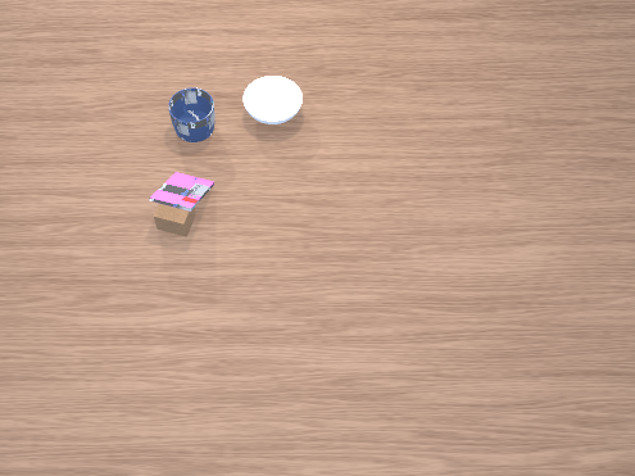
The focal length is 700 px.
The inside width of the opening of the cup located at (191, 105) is 2.4 inches.
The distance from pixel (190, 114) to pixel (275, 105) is 5.0 inches.
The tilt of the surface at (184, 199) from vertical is 60°.
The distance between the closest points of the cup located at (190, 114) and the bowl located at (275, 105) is 1.7 inches.
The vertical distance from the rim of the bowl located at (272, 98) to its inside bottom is 1.0 inches.
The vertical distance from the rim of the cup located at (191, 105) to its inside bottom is 1.8 inches.
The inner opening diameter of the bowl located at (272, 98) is 3.1 inches.
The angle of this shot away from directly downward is 31°.
